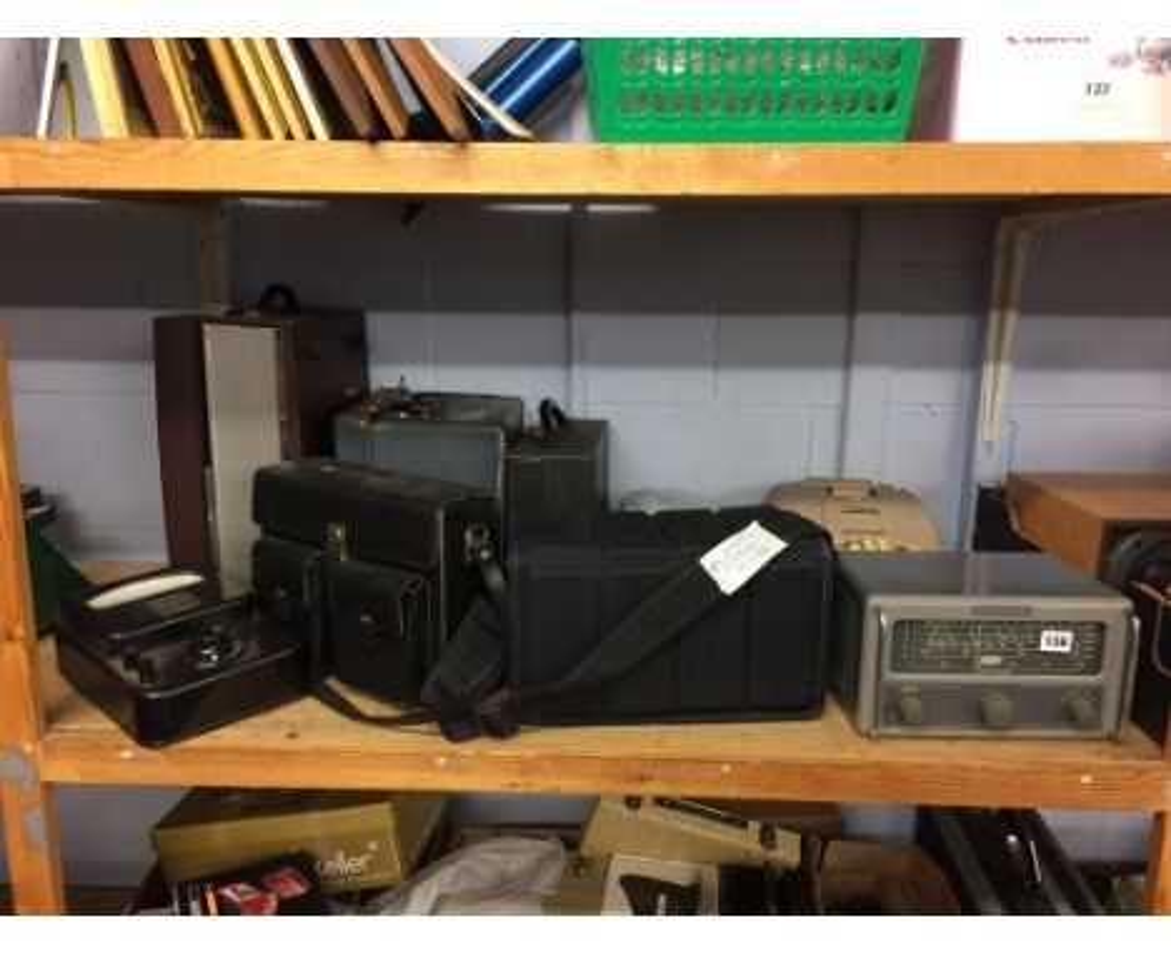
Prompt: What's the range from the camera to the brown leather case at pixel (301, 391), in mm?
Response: About 1527 mm.

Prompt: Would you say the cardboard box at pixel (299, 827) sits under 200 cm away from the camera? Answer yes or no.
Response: Yes.

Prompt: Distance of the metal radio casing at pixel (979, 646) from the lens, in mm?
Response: About 1279 mm.

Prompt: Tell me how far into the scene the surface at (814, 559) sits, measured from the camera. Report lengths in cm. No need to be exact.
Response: About 129 cm.

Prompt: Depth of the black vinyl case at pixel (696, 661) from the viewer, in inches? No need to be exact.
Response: About 51 in.

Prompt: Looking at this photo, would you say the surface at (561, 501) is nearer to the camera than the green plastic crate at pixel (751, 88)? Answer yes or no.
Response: No.

